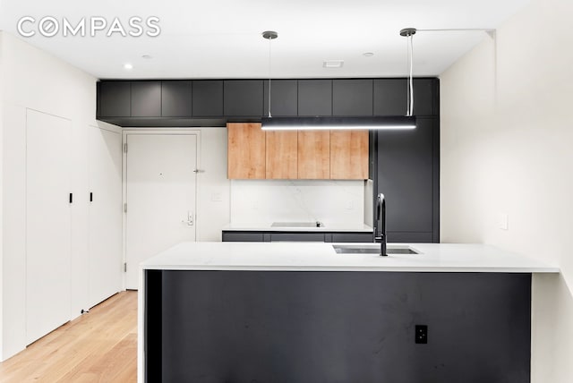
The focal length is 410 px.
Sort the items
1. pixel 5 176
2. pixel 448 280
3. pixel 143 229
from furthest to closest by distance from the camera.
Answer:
pixel 143 229 > pixel 5 176 > pixel 448 280

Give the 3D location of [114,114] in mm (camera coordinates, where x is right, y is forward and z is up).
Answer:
(-1891, 4500, 850)

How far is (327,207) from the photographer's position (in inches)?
197

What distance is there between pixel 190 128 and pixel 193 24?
2.20 meters

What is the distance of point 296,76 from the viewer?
4332mm

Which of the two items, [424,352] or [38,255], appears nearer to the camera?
[424,352]

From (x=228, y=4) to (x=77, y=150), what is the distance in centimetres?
244

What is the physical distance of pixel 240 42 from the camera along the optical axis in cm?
335

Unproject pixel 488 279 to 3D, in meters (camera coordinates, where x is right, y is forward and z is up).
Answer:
(1.27, 2.58, -0.55)

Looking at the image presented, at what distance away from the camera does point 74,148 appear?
4121 mm

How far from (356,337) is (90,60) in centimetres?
338

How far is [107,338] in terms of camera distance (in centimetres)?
361

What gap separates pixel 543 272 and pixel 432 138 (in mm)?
2282

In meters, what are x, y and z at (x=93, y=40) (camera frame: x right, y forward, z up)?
(-1.56, 3.32, 1.22)

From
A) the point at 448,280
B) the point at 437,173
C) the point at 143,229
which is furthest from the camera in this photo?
the point at 143,229

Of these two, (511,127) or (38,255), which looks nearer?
(511,127)

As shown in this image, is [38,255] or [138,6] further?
[38,255]

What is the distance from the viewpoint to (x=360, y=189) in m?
4.97

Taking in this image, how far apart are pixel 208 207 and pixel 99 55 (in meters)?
2.13

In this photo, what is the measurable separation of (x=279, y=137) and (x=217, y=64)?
1093mm

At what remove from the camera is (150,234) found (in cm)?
517

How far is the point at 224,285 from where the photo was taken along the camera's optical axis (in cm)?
264

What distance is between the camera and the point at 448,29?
3.09 metres
